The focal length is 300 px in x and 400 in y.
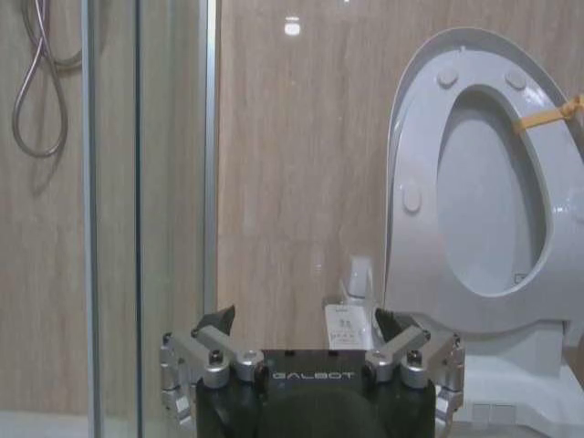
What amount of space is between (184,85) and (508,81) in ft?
2.297

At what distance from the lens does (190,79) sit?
2.441ft

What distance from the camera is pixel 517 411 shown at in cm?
48.5

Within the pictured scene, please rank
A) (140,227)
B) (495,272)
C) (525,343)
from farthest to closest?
(495,272) > (525,343) > (140,227)

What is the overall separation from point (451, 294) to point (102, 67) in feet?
2.043

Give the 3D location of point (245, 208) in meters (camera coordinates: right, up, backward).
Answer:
(-0.140, 0.030, -0.852)

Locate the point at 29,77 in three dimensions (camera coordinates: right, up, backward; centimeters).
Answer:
(-70.5, 29.1, -79.9)

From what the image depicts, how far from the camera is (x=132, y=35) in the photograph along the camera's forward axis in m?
0.469

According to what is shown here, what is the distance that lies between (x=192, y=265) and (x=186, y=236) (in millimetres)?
60

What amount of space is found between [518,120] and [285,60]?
0.573 metres

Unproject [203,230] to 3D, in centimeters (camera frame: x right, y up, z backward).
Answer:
(-23.7, -1.6, -77.6)

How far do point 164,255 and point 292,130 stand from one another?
0.439 meters

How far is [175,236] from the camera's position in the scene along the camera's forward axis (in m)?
0.685

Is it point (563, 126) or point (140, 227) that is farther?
point (563, 126)

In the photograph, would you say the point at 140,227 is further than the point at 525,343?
No

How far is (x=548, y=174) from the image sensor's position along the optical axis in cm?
55.9

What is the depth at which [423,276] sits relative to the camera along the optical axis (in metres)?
0.525

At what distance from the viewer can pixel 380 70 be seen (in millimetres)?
856

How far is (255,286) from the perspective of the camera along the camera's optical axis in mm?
848

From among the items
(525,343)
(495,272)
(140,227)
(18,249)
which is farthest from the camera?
(18,249)

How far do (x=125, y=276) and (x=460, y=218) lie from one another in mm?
609

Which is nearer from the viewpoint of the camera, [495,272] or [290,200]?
[495,272]

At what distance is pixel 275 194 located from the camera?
0.857 m
